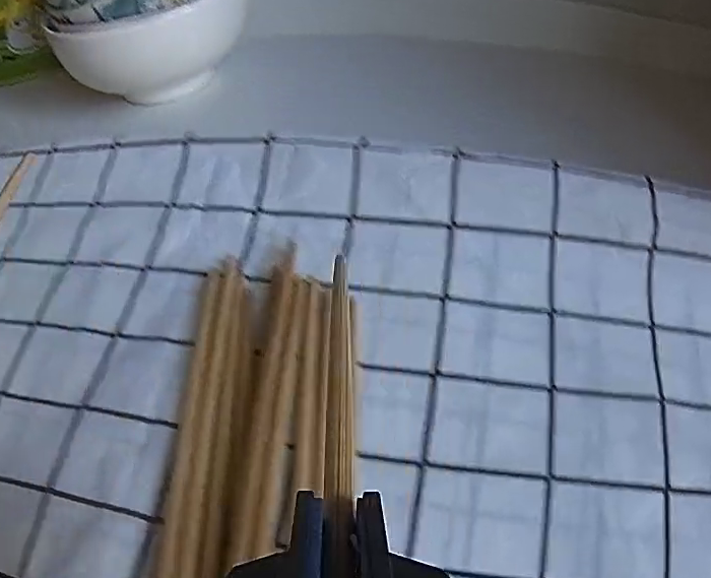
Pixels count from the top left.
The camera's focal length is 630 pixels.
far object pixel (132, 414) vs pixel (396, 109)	Pixel (396, 109)
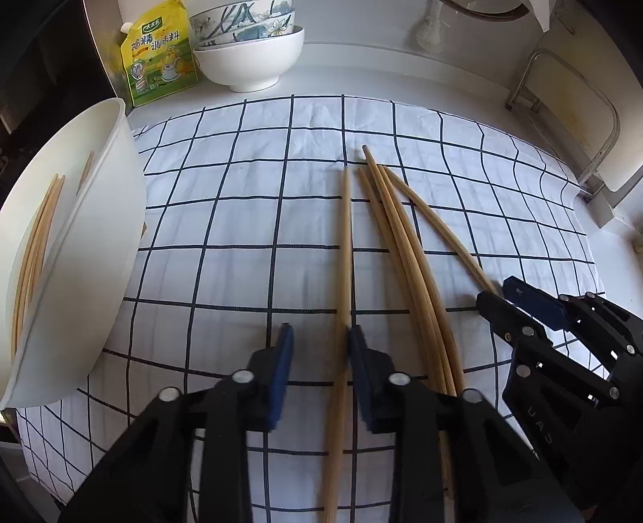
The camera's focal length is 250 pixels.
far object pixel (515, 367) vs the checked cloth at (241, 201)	The checked cloth at (241, 201)
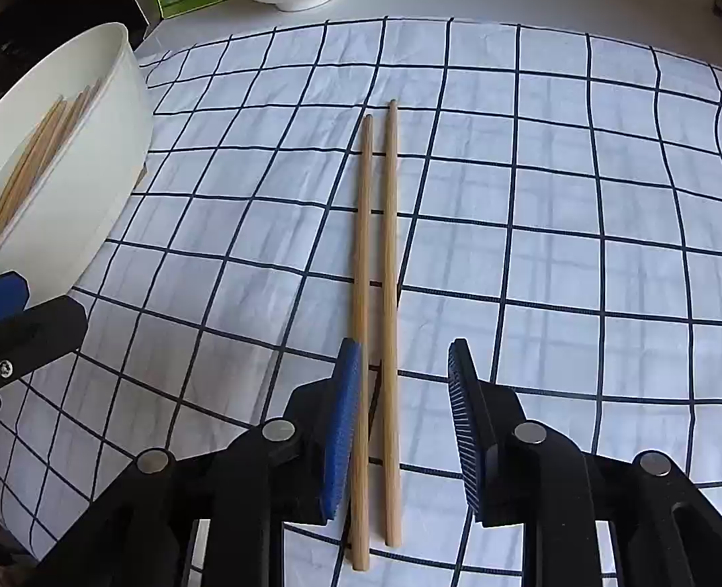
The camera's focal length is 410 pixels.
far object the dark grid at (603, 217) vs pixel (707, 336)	The dark grid at (603, 217)
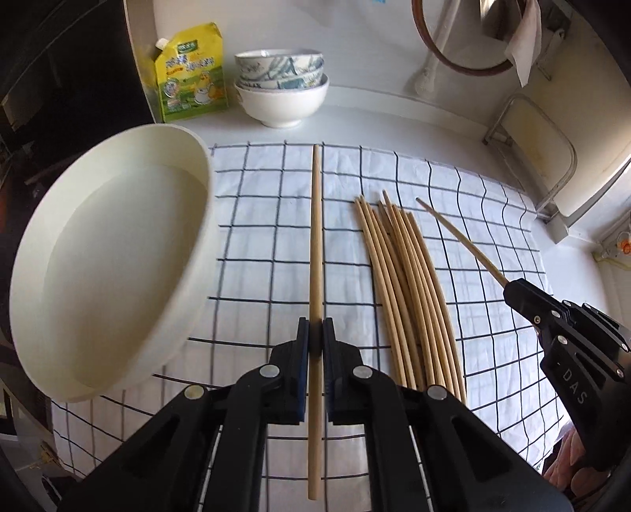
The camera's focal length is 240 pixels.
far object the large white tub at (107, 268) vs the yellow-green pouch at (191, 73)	The yellow-green pouch
